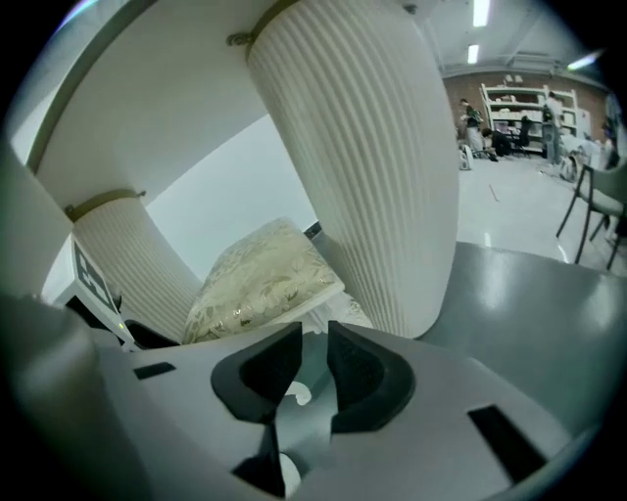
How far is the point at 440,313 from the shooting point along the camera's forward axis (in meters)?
0.358
